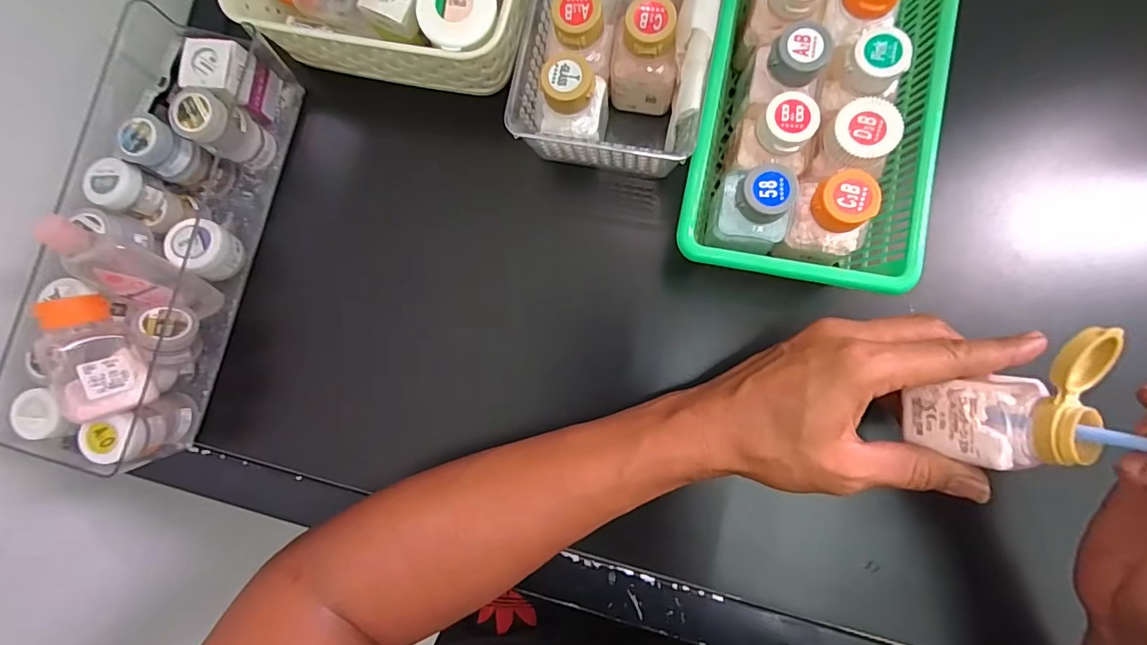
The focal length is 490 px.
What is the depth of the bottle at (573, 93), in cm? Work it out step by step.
Endpoints: (573, 55), (573, 138)
Real span ~ 5.2 cm
Span in pixels = 138 - 55 = 83 px
Depth = focal length * real span / span in pixels = 490 * 5.2 / 83 = 30.7 cm
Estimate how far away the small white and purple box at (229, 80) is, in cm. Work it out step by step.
Endpoints: (181, 51), (280, 95)
Real span ~ 7.7 cm
Span in pixels = sqrt((280 - 181)**2 + (95 - 51)**2) = 108 px
Depth = focal length * real span / span in pixels = 490 * 7.7 / 108 = 34.9 cm
